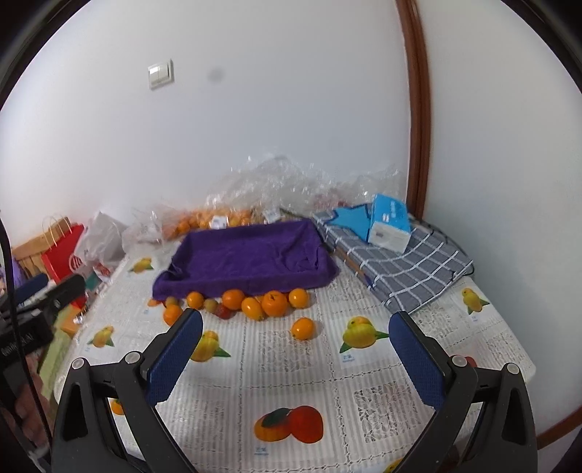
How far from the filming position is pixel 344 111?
57.6 cm

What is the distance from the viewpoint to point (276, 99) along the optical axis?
547 millimetres

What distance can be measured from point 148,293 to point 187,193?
0.383 metres

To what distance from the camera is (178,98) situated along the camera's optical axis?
500mm

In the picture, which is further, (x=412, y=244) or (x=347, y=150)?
(x=347, y=150)

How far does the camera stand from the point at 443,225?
1.965 ft

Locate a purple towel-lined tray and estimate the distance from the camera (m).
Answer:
(251,258), 0.494 m

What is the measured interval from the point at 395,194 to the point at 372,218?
28.8 centimetres

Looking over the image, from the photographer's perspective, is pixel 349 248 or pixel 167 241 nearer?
pixel 349 248

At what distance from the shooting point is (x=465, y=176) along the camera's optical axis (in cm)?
46.0

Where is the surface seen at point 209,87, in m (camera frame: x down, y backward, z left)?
(-0.472, -0.499, 0.253)

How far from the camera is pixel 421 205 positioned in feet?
2.276

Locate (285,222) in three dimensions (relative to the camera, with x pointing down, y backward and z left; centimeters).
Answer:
(-6.1, -55.6, 2.5)

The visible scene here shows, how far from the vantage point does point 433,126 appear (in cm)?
53.3

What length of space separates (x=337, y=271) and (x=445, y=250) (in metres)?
0.251

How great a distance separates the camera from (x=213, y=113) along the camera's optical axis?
1.792 feet

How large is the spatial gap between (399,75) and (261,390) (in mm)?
871

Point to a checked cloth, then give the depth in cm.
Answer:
(411, 269), 40.5 cm

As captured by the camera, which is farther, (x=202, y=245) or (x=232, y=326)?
(x=202, y=245)
